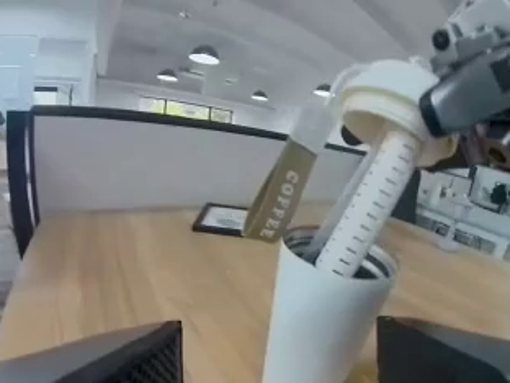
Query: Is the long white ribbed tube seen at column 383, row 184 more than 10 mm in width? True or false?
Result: true
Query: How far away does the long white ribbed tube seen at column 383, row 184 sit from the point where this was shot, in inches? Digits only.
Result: 5.2
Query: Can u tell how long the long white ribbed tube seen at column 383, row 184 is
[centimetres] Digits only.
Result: 9.0
